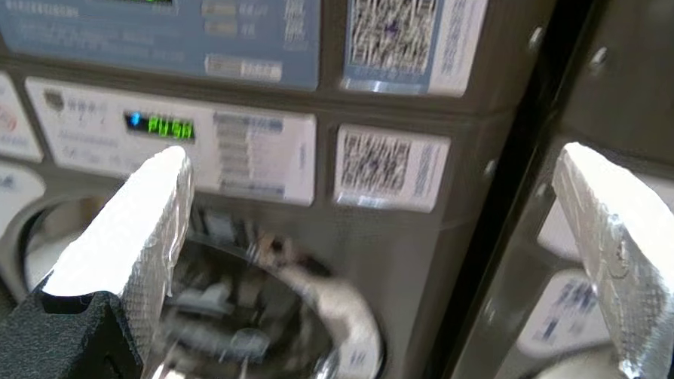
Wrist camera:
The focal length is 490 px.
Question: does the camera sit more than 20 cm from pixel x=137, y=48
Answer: Yes.

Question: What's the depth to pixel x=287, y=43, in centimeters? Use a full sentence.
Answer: Looking through the camera, pixel x=287, y=43 is about 38.5 cm away.

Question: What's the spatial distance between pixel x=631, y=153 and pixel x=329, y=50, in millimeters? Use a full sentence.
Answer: The direct distance between pixel x=631, y=153 and pixel x=329, y=50 works out to 251 mm.

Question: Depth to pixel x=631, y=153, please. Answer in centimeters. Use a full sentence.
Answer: The z-distance from the camera to pixel x=631, y=153 is 38.8 cm.

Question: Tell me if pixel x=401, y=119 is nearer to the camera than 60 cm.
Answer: Yes.

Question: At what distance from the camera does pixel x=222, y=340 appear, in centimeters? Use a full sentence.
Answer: From the lens, pixel x=222, y=340 is about 74.1 cm away.

